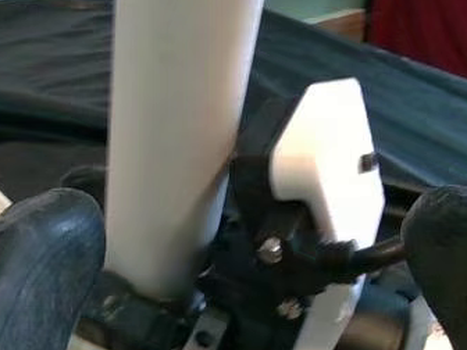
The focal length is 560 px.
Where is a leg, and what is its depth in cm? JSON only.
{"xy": [191, 60], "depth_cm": 15.0}
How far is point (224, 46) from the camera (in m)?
0.15
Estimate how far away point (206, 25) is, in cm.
14.7
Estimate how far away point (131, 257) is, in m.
0.19
